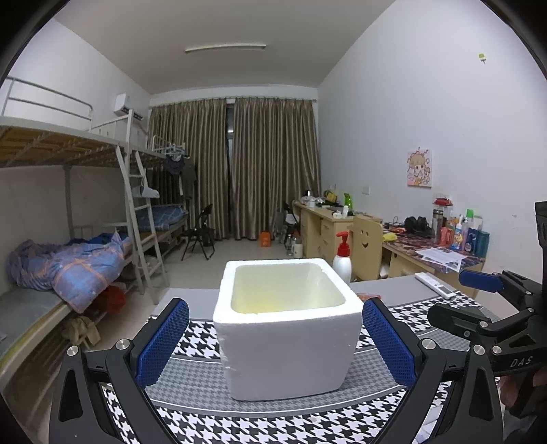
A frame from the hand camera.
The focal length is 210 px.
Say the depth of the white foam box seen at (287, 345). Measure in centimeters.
It's roughly 18.0 centimeters from the lens.
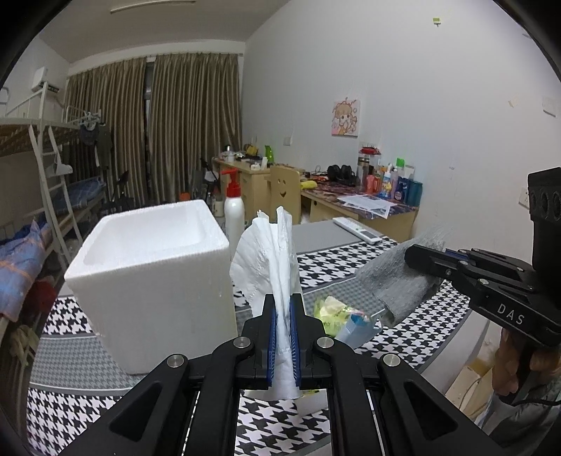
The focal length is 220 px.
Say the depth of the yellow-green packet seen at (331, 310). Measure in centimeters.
It's roughly 25.5 centimeters from the lens.
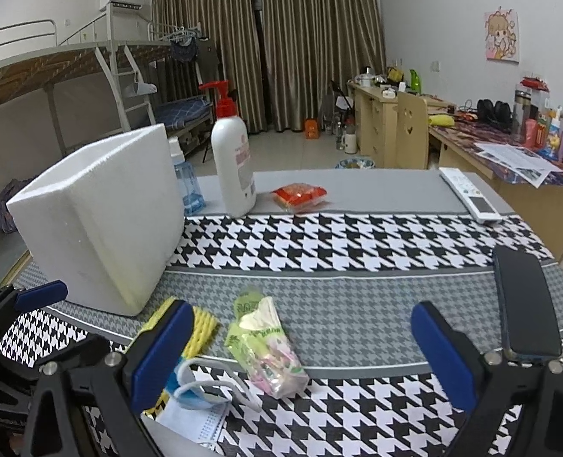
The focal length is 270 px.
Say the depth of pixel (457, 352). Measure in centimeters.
It's roughly 6.2 centimeters from the lens.
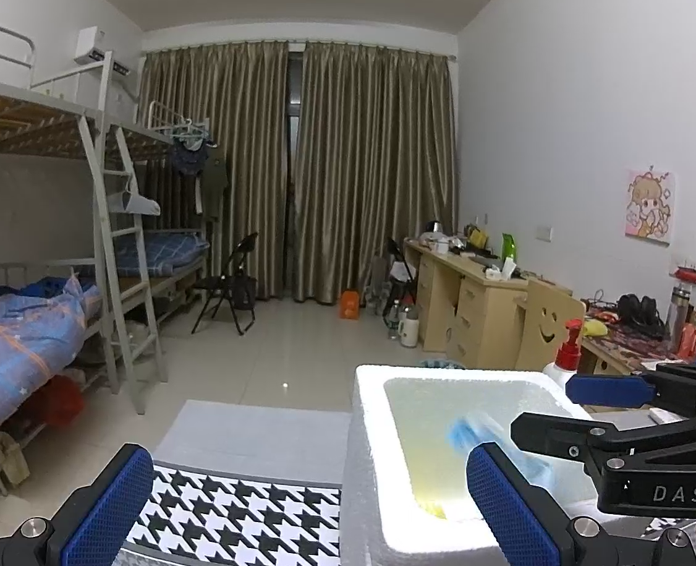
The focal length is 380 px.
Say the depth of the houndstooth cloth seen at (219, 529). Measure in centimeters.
It's roughly 23.6 centimeters from the lens.
